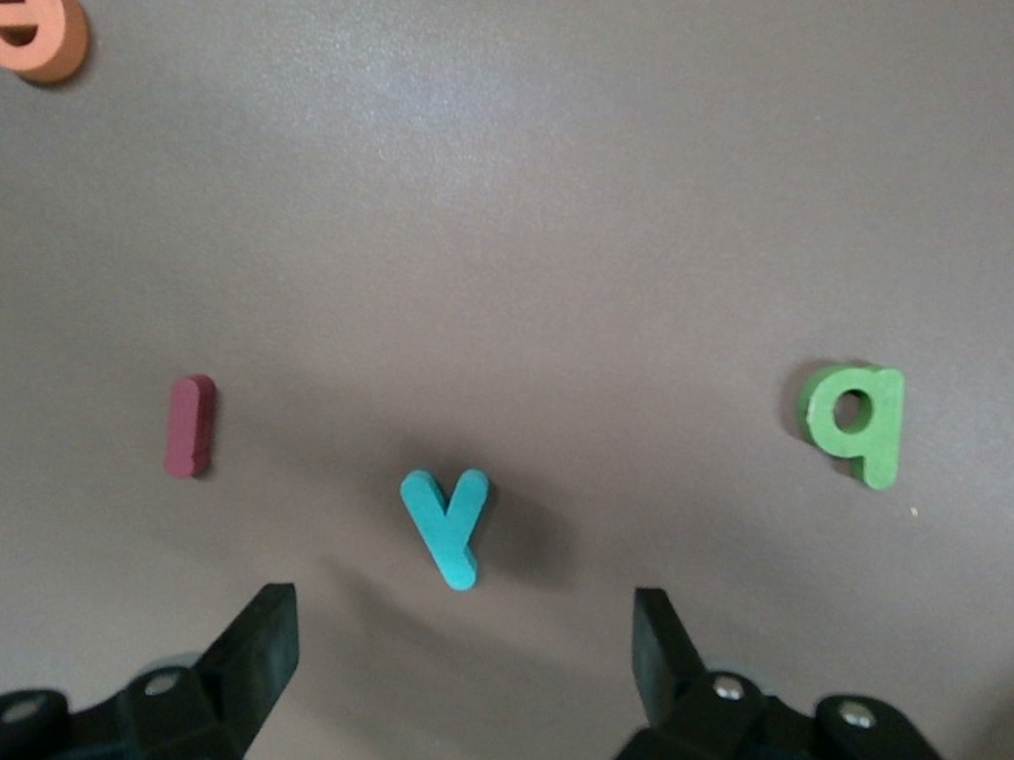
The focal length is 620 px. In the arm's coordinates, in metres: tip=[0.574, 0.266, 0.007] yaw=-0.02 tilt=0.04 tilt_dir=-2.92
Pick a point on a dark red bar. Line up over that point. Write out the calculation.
Dark red bar: pixel (190, 425)
Spot straight below the gripper: (472, 593)
Error right in the picture ≈ -0.076 m
Error up in the picture ≈ 0.048 m
Picture right, in the arm's axes = (cos(yaw), sin(yaw)) = (cos(-0.02), sin(-0.02)) = (1.000, -0.020)
Picture up, in the arm's axes = (-sin(yaw), cos(yaw)) = (0.020, 1.000)
Move = error right * picture right + error up * picture up = -0.076 * (1.000, -0.020) + 0.048 * (0.020, 1.000) = (-0.075, 0.050) m
Goal = tip + move = (0.574, 0.266) + (-0.075, 0.050) = (0.499, 0.316) m
Distance to move = sqrt((-0.075)^2 + 0.050^2) = 0.090 m
Lined up before moving (within 0.02 m)? 0.090 >= 0.02, so no
